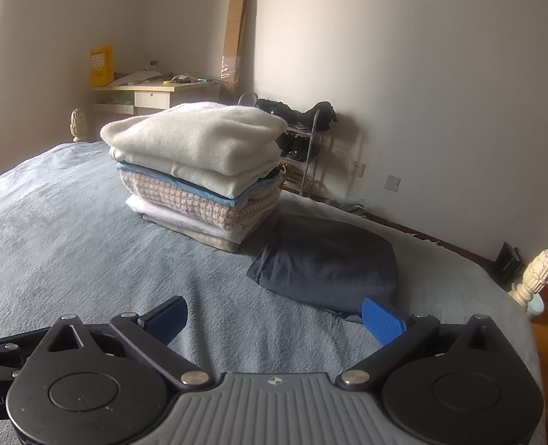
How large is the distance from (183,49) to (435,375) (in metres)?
2.078

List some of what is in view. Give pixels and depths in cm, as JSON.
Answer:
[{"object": "bed", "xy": [76, 238], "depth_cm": 47.7}, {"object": "dark garment", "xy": [326, 266], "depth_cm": 62.4}]

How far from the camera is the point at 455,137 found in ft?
4.698

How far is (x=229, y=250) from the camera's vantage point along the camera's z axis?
23.86 inches

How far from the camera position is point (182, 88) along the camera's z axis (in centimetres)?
128.2

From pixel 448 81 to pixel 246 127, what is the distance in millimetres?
1519

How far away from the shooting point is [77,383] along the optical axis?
0.043m

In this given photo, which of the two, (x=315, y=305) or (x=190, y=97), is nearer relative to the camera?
(x=315, y=305)

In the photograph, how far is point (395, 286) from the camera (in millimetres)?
638

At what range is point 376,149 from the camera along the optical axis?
1660mm

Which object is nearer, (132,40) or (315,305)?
(315,305)

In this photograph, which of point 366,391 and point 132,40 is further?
point 132,40

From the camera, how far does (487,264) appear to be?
1.714 m

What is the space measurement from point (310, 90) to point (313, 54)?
0.237 m

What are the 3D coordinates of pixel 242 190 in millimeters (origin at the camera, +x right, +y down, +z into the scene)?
(-59, -61, 511)

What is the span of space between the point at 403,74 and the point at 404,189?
77.4 centimetres

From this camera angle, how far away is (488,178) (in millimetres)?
1465

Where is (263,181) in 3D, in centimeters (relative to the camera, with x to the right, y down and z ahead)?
(-2.3, -9.3, 61.7)
